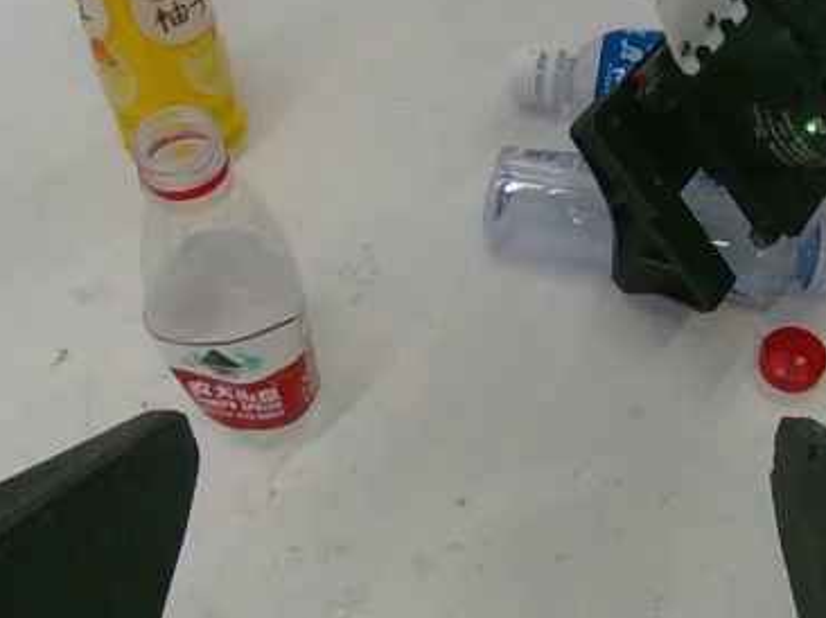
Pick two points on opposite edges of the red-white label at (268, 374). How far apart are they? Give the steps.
Physical span ≈ 5.4 cm
Edge pixels: (185, 388), (314, 367)
Span in pixels = sqrt((314 - 185)^2 + (388 - 367)^2) = 131 px
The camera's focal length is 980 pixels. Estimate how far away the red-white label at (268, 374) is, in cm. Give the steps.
Distance = focal length * physical span / span in pixels = 980 * 5.4 / 131 = 40.4 cm
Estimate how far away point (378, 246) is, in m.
0.52
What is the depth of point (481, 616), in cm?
41.5
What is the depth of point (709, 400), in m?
0.47
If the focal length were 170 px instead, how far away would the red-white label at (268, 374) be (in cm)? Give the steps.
Distance = focal length * physical span / span in pixels = 170 * 5.4 / 131 = 7.0 cm
